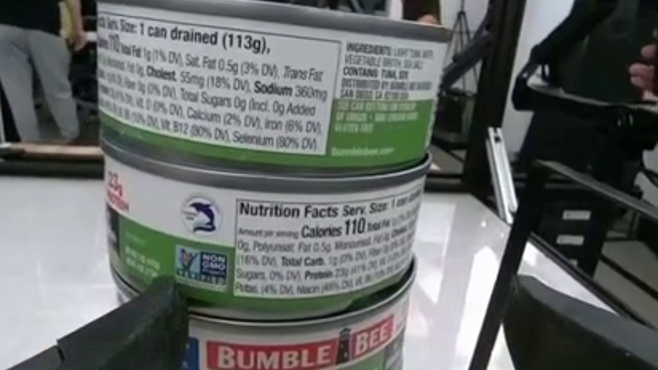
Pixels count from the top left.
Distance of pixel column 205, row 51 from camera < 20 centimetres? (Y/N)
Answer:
Y.
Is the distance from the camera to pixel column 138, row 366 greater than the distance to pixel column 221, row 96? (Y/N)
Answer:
N.
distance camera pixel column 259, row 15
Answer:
Around 10.3 centimetres.
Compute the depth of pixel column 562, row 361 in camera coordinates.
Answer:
Depth: 8.6 centimetres.
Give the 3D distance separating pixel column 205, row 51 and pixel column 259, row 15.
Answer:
My estimate is 1.3 centimetres.
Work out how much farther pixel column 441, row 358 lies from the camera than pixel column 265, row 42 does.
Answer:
Just about 28.6 centimetres.
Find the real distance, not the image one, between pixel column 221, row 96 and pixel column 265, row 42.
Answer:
About 1.4 centimetres apart.
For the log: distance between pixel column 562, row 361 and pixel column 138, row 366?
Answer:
My estimate is 6.9 centimetres.
